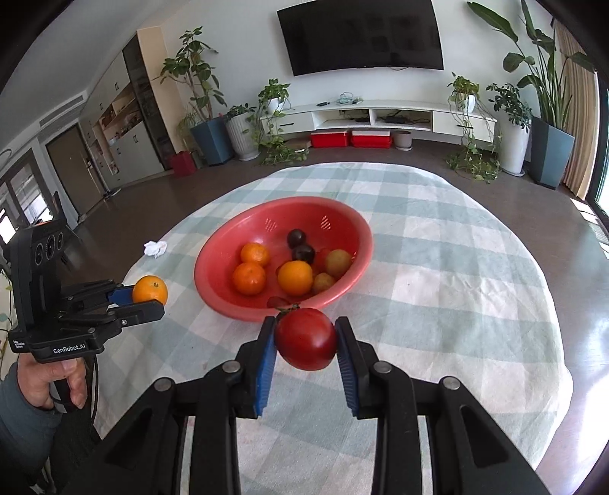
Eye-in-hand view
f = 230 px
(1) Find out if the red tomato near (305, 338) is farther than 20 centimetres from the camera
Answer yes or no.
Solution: No.
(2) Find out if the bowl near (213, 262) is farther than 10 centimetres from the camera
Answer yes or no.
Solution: Yes.
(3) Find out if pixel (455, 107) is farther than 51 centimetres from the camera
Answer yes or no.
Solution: Yes.
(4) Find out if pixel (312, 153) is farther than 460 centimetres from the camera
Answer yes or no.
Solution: No.
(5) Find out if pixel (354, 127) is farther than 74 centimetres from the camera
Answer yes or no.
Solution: Yes.
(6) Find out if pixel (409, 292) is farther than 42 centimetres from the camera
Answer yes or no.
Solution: No.
